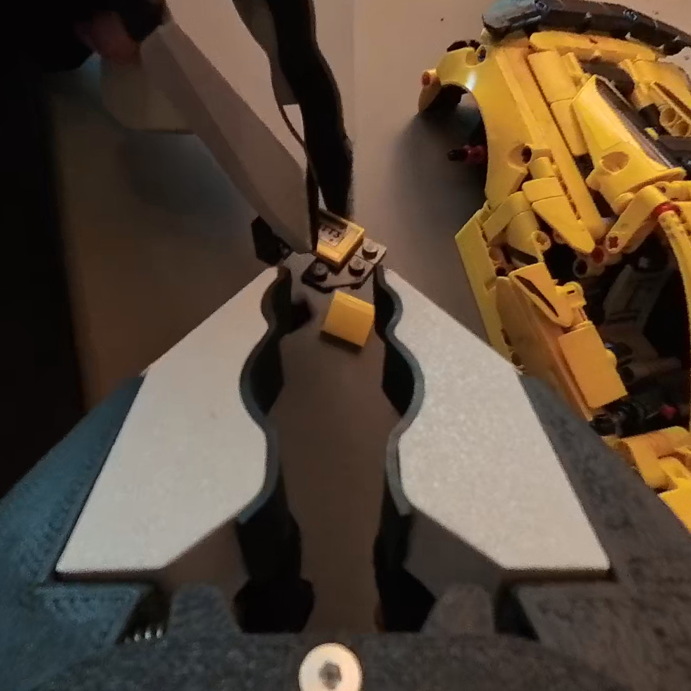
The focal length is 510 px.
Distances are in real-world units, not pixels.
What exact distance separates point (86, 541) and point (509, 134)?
18.0 centimetres

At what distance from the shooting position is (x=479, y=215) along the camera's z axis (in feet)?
0.649

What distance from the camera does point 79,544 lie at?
0.067m

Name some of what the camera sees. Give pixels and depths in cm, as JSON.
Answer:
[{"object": "black plate", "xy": [334, 270], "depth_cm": 14.8}]

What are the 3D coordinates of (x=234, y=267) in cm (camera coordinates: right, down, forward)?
(-3.9, -2.8, 17.9)

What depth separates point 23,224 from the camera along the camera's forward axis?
14.7 centimetres

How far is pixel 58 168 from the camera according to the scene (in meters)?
0.172

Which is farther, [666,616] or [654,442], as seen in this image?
[654,442]

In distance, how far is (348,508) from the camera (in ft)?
0.528

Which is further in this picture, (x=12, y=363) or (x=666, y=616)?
(x=12, y=363)

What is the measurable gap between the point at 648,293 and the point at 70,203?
0.677 ft

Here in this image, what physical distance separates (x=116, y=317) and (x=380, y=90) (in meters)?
0.160

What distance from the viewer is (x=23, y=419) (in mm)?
127

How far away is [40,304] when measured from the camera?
0.466 ft

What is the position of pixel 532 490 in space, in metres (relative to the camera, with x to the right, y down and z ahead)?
(0.027, 0.020, 0.074)

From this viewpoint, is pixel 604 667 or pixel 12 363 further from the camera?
pixel 12 363

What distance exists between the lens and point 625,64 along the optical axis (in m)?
0.208

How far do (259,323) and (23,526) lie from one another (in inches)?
2.16
